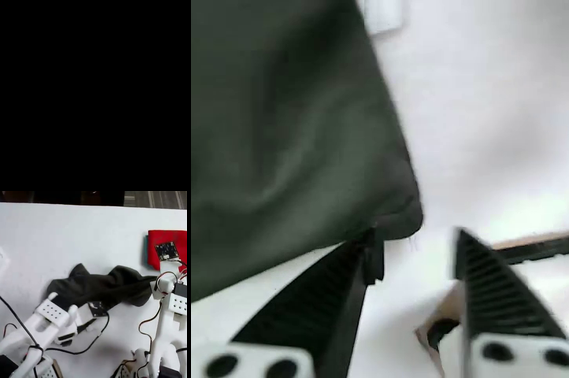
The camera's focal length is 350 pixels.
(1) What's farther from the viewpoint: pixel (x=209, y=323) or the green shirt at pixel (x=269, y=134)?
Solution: Pixel (x=209, y=323).
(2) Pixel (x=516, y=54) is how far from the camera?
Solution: 11 centimeters.
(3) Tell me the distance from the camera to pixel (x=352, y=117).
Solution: 12 centimeters.
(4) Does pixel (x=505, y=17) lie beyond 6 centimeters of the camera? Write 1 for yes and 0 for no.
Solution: 1
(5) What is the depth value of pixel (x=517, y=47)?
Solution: 11 centimeters.
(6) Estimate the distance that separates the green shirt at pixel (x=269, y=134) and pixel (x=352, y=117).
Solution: 3 centimeters.
